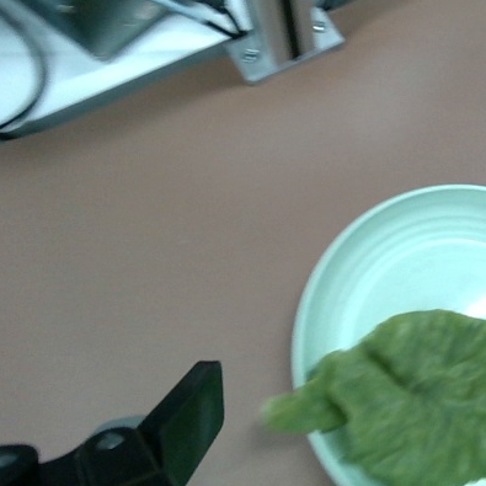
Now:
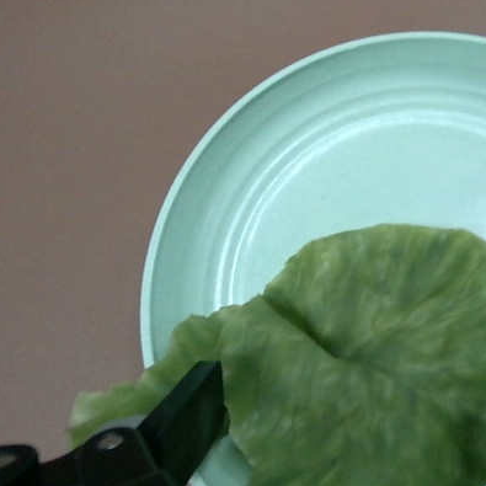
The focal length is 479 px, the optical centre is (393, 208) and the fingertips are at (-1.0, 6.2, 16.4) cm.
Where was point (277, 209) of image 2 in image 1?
[373, 289]
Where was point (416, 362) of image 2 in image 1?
[452, 399]
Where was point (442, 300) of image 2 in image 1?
[471, 363]
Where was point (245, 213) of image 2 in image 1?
[355, 289]
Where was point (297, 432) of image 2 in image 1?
[380, 430]
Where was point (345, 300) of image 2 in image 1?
[411, 354]
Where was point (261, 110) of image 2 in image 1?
[368, 226]
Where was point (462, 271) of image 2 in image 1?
[485, 347]
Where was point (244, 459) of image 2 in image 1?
[347, 441]
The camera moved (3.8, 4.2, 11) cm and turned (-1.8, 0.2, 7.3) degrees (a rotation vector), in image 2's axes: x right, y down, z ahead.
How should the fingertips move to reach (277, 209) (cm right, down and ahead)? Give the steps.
Match in image 1: (373, 289)
Lens distortion: small
Corrected for the turn = (373, 289) rotated by (1.8, -0.2, -7.3) degrees = (381, 276)
Disparity in x = 381 − 277 = 104 px
Pixels from centre = 381 − 393 = -12 px
Depth = (focal length × move right − pixels from centre × move ahead) ÷ disparity = (479 × 3.8 − (-12) × 11) ÷ 104 = (1820.2 − (-132)) ÷ 104 = 1952.2 ÷ 104 = 18.8 cm
Right of the camera = (x − centre x) × depth ÷ focal length = (277 − 393) × 18.8 ÷ 479 = -4.6 cm
Down from the camera = (y − centre y) × depth ÷ focal length = (209 − 208) × 18.8 ÷ 479 = 0.0 cm
Offset = (right, down, depth) − fingertips = (-4.6, 0.0, 18.8) − (-1.0, 6.2, 16.4) = (-3.6, -6.2, 2.4) cm
Is that point where the fingertips would close? no
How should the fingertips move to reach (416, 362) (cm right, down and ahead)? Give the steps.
Match in image 1: (452, 399)
Lens distortion: small
Corrected for the turn = (452, 399) rotated by (1.8, -0.2, -7.3) degrees = (472, 373)
Disparity in x = 472 − 416 = 56 px
Pixels from centre = 472 − 393 = 79 px
Depth = (focal length × move right − pixels from centre × move ahead) ÷ disparity = (479 × 3.8 − 79 × 11) ÷ 56 = (1820.2 − 869) ÷ 56 = 951.2 ÷ 56 = 17.0 cm
Right of the camera = (x − centre x) × depth ÷ focal length = (416 − 393) × 17.0 ÷ 479 = 0.8 cm
Down from the camera = (y − centre y) × depth ÷ focal length = (362 − 208) × 17.0 ÷ 479 = 5.5 cm
Offset = (right, down, depth) − fingertips = (0.8, 5.5, 17.0) − (-1.0, 6.2, 16.4) = (1.8, -0.7, 0.6) cm
Is that point where the fingertips would close? maybe
